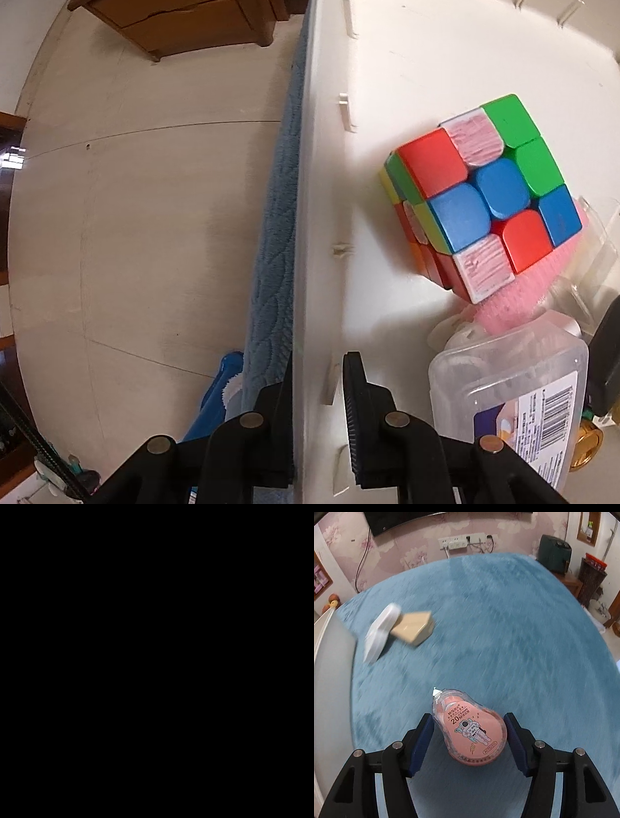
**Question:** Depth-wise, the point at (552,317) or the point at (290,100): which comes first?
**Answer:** The point at (552,317)

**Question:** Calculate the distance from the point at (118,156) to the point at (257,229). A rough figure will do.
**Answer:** Approx. 29 in

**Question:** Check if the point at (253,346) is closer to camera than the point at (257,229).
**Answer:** Yes

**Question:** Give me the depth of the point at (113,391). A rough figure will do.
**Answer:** Approx. 43 in

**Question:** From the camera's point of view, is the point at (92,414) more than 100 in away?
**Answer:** No

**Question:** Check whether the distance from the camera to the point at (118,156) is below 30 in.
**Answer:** No

